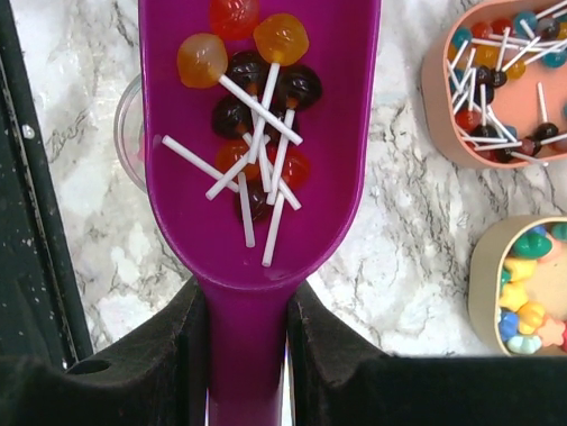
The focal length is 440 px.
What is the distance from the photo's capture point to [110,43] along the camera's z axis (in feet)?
0.949

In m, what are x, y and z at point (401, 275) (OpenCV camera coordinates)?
(0.084, 0.045, 0.317)

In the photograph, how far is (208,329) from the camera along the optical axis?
0.118 m

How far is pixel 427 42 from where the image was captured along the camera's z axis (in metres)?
0.310

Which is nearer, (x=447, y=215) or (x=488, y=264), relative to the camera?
(x=488, y=264)

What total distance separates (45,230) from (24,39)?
0.126 m

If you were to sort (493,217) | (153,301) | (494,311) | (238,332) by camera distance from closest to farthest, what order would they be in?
(238,332), (494,311), (153,301), (493,217)

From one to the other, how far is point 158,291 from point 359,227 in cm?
14.7

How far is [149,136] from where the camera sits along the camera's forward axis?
0.116m

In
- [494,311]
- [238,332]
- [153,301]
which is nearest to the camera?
[238,332]

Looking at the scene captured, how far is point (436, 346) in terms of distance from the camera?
323mm

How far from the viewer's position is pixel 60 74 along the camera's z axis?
0.287 meters

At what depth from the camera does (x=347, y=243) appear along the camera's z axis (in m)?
0.312

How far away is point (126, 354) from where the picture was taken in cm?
8.1

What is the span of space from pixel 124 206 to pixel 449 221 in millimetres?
229

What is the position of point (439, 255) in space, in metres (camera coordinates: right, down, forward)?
(0.112, 0.031, 0.319)

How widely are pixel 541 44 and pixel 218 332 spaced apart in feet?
0.958

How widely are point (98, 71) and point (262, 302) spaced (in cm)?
23.9

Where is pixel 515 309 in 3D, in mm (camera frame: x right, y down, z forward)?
(163, 68, 310)

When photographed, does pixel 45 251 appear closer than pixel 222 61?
No

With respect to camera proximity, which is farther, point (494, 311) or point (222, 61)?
point (494, 311)

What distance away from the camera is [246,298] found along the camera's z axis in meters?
0.116

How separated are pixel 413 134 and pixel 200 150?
21.7cm
